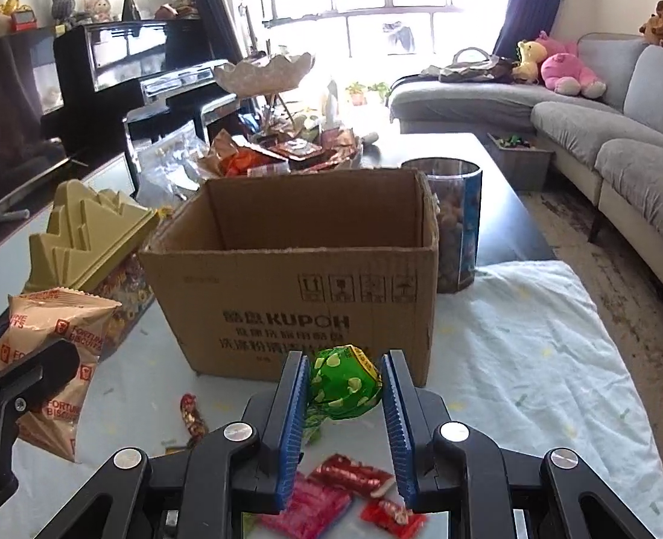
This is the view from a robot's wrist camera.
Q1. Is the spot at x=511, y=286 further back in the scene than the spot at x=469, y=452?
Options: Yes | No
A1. Yes

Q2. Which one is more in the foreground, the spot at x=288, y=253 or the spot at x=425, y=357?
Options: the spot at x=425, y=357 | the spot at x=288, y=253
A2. the spot at x=288, y=253

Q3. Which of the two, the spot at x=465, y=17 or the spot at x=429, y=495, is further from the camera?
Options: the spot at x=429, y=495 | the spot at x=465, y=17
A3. the spot at x=465, y=17

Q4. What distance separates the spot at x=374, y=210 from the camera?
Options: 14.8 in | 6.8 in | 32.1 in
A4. 14.8 in

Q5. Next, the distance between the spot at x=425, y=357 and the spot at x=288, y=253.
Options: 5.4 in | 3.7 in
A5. 5.4 in

